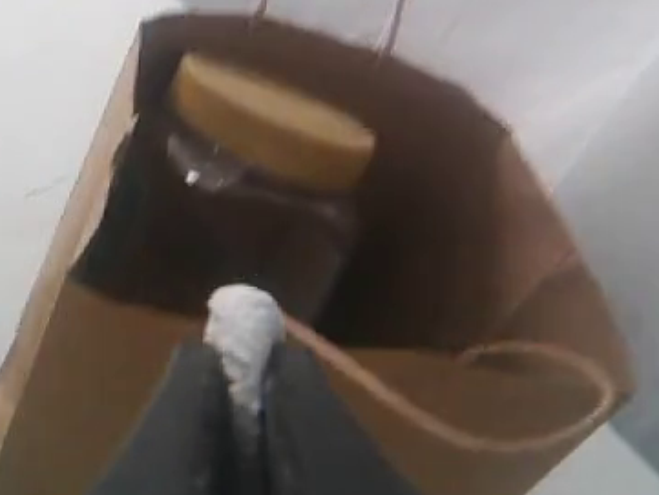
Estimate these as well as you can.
- For this image, is the small white packet at 245,322 less than 0.18 m away from the camera? Write 1 for yes and 0 for no.
- 1
- I'm trying to tell which is farther from the camera, the point at 79,311 or the point at 431,57. Reply in plain English.
- The point at 431,57 sits farther back.
- How far does the camera sit from the point at 612,360? A rough figure will do. Reply in plain English.
- It's 0.35 m away.
- Say whether the point at 599,214 sits closer to the lens than the point at 141,178 does. Write 1 for yes and 0 for no.
- 0
- Give me the range from the camera to the point at 287,61. A rough figure will do. Reply in plain English.
- The depth is 0.42 m.
